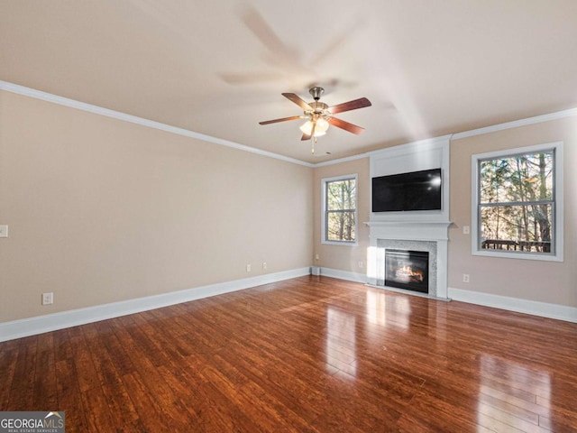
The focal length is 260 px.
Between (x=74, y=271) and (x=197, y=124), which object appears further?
(x=197, y=124)

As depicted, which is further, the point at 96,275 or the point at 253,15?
the point at 96,275

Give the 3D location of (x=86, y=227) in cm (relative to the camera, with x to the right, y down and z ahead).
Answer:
(-255, 14, 331)

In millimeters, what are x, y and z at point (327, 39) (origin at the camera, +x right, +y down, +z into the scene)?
(317, -1433, 2125)

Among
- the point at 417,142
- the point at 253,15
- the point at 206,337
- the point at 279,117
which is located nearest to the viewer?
the point at 253,15

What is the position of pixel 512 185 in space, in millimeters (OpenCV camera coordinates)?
(3349, -465, 3926)

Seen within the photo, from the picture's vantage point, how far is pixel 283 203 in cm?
583

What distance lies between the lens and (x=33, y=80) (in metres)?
2.76

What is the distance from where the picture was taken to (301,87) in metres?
2.90

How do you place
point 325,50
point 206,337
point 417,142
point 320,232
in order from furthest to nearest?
point 320,232 → point 417,142 → point 206,337 → point 325,50

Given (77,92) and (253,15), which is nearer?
(253,15)

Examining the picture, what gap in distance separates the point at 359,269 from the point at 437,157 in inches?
103

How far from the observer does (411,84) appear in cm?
280

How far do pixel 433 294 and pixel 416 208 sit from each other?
1512 millimetres

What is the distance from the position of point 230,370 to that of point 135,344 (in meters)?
1.20

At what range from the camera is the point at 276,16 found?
1.91 meters

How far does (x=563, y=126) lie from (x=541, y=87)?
114 centimetres

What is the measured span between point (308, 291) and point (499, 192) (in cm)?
345

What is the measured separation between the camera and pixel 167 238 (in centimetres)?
403

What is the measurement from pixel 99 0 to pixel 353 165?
4.84m

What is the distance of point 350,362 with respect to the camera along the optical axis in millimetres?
2406

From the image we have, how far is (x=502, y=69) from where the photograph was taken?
2.51 metres

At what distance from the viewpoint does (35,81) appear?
2.78m
